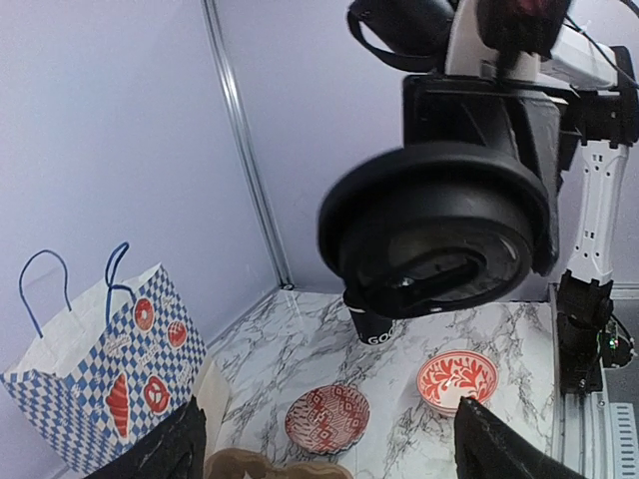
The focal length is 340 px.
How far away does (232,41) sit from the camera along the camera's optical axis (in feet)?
2.536

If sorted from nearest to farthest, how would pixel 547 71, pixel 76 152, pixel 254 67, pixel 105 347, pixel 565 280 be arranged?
pixel 547 71
pixel 105 347
pixel 565 280
pixel 76 152
pixel 254 67

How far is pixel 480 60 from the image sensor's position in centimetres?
13.1

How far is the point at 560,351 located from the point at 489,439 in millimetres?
524

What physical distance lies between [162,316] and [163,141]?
1.405 ft

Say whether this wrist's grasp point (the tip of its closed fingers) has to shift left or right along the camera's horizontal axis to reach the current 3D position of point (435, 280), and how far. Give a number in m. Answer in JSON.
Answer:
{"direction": "right", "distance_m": 0.038}

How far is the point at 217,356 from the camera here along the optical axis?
69.8 centimetres

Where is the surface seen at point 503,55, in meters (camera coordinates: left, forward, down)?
(-0.081, 0.122, -0.087)

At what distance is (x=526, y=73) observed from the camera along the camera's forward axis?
0.124 meters

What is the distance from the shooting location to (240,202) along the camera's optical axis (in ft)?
2.894

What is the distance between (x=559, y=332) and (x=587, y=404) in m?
0.154

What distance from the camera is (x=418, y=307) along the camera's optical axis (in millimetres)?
127

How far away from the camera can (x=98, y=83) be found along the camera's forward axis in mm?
524

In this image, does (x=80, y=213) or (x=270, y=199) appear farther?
(x=270, y=199)

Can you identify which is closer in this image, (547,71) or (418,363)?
(547,71)

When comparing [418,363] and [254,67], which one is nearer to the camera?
[418,363]

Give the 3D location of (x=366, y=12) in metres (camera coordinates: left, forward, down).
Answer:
(-0.027, 0.184, -0.154)

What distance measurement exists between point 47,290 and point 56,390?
0.326m

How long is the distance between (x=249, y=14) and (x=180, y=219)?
55.2 centimetres

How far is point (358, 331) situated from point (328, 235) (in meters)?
0.525

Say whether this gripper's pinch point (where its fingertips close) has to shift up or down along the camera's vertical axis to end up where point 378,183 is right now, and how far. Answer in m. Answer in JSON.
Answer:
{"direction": "up", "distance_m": 0.071}

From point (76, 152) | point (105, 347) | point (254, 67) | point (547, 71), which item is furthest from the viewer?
point (254, 67)

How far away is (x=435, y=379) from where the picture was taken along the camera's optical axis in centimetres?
45.7

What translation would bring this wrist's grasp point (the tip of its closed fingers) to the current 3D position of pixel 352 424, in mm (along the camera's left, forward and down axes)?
(-38, 345, 203)

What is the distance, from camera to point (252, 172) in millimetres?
900

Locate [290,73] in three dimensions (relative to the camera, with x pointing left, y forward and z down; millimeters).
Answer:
(86, 738, -417)

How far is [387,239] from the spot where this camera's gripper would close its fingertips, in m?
0.058
